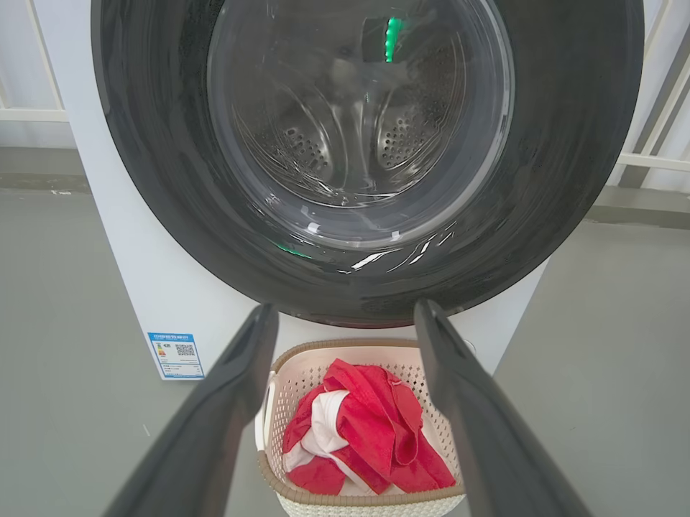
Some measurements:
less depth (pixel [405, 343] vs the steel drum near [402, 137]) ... The steel drum near [402, 137]
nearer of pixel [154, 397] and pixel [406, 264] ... Pixel [406, 264]
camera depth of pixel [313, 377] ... 21.2 in
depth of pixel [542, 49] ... 13.5 in
